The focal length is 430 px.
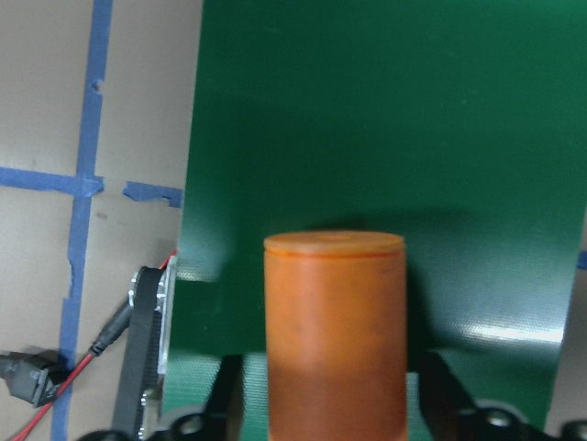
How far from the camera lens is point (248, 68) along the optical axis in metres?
0.152

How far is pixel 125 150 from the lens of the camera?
0.227 meters

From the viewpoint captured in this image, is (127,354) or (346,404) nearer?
(346,404)

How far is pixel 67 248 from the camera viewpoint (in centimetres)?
23.3

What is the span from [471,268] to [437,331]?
2.6cm

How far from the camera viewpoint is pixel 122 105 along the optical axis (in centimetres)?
22.5

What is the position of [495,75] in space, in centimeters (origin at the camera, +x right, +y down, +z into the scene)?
(7.1, -5.2, 15.1)

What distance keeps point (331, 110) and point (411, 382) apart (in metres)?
0.106

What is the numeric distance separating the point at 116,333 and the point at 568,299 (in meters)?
0.214

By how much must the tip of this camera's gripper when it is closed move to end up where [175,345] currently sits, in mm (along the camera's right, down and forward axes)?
(-58, -10, 2)

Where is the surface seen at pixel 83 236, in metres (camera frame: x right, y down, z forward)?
(-0.116, 0.008, 0.232)

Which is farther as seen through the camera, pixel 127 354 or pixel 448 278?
pixel 127 354

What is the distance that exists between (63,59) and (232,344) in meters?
0.176

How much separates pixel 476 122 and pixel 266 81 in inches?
3.02

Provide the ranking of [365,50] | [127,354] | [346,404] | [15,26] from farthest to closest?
[15,26] → [127,354] → [365,50] → [346,404]

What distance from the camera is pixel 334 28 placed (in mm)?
150

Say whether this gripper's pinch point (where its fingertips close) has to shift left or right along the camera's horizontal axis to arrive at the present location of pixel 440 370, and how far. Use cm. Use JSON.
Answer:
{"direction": "right", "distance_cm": 3.4}

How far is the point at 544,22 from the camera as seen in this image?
0.149 m

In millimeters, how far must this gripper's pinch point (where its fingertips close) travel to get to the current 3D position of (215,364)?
44

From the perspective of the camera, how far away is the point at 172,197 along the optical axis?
230 millimetres

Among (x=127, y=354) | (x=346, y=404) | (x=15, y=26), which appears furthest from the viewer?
(x=15, y=26)

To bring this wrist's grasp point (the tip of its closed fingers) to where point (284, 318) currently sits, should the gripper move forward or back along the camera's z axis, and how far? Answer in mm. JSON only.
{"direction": "back", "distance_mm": 31}

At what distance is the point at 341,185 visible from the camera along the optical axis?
156mm

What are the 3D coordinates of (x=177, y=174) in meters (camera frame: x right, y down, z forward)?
(-0.064, -0.026, 0.228)

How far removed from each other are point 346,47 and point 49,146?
16.9 cm

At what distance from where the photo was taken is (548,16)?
5.84 inches

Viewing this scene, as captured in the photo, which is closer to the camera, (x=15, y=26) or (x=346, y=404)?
(x=346, y=404)
